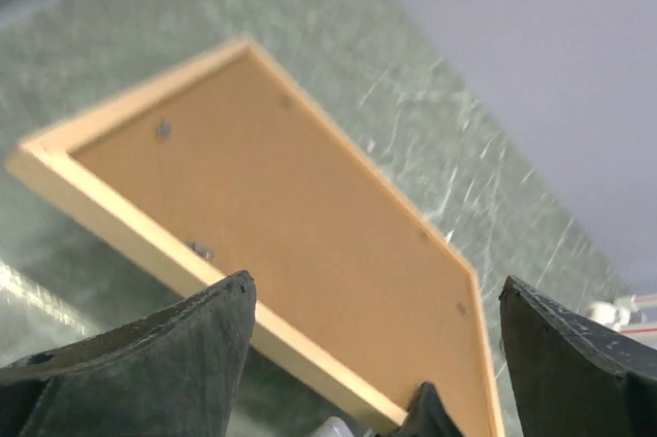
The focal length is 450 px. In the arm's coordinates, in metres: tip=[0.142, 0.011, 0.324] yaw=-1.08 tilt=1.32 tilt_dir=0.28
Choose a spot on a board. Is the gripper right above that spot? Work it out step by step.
Board: pixel (209, 162)
Spot straight below the gripper: (144, 345)
Offset right in the image ≈ -0.005 m, after correcting for the viewing angle (in raw pixels, the point is right of the landing spot)
Offset up in the image ≈ 0.127 m
Image right, in the arm's axes = (cos(yaw), sin(yaw)) = (cos(-1.08), sin(-1.08)) = (0.471, -0.882)
Image up, in the arm's axes = (-sin(yaw), cos(yaw)) = (0.882, 0.471)
Move = offset right * image right + offset up * image up = -0.005 * (0.471, -0.882) + 0.127 * (0.882, 0.471) = (0.110, 0.064) m
Goal = tip + move = (0.142, 0.011) + (0.110, 0.064) = (0.252, 0.075) m
Distance to move = sqrt(0.110^2 + 0.064^2) = 0.127 m
Lined up (within 0.02 m)? 0.127 >= 0.02, so no
